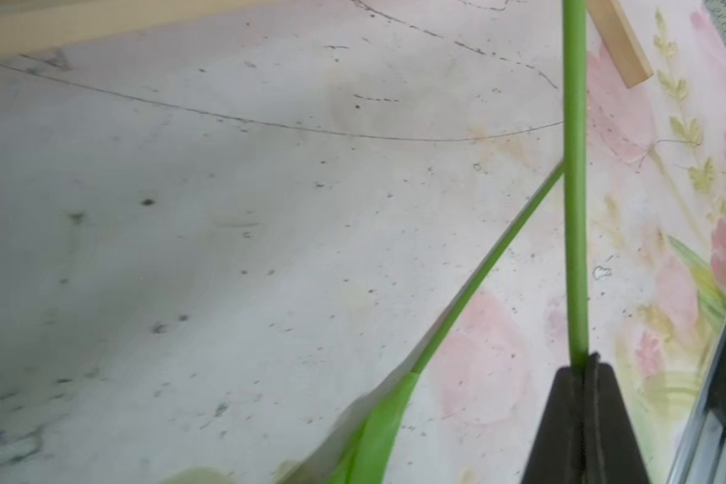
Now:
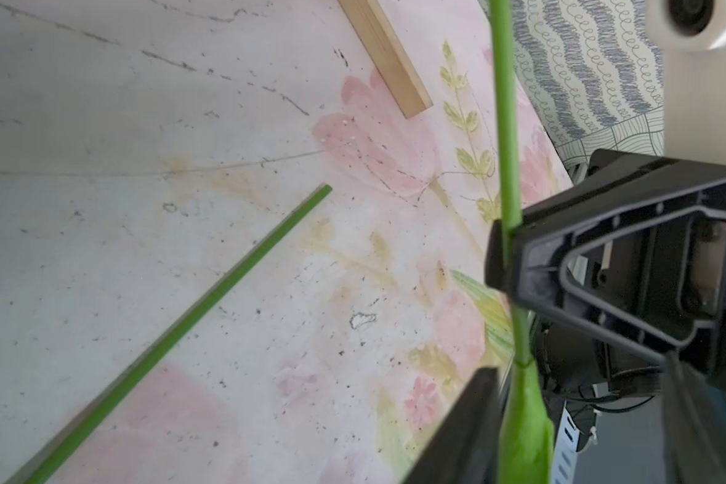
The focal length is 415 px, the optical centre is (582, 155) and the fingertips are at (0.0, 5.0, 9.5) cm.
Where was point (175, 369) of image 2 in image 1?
[487, 293]
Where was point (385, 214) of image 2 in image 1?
[615, 179]
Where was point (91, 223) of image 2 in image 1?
[437, 177]
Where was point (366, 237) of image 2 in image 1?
[601, 200]
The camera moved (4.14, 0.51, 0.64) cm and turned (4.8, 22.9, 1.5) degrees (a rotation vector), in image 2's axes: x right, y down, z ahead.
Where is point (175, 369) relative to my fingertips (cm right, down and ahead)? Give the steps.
In image 1: (487, 293)
Lens distortion: small
Corrected for the turn = (487, 293) rotated by (-4.8, -22.9, -1.5) degrees = (280, 372)
Parallax in x = 280 − 175 = 105 px
Pixels from centre = 280 − 582 = -302 px
Depth = (focal length × move right − pixels from centre × move ahead) / parallax = (415 × 4.14 − (-302) × 0.64) / 105 = (1718.1 − (-193.28)) / 105 = 1911.38 / 105 = 18.2 cm
Right of the camera ≈ -17.9 cm
Down from the camera ≈ 8.8 cm
From the fingertips = (right, down, depth) − fingertips = (-17.9, 8.8, 18.2) − (0.0, 5.0, 9.5) = (-17.9, 3.8, 8.7) cm
Between the fingers? no
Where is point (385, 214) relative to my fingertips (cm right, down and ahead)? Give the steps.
In image 1: (615, 179)
Lens distortion: small
Corrected for the turn = (615, 179) rotated by (-4.8, -22.9, -1.5) degrees = (445, 218)
Parallax in x = 445 − 385 = 60 px
Pixels from centre = 445 − 582 = -137 px
Depth = (focal length × move right − pixels from centre × move ahead) / parallax = (415 × 4.14 − (-137) × 0.64) / 60 = (1718.1 − (-87.68)) / 60 = 1805.78 / 60 = 30.1 cm
Right of the camera ≈ -14.3 cm
Down from the camera ≈ 4.0 cm
From the fingertips = (right, down, depth) − fingertips = (-14.3, 4.0, 30.1) − (0.0, 5.0, 9.5) = (-14.3, -1.0, 20.6) cm
Between the fingers? no
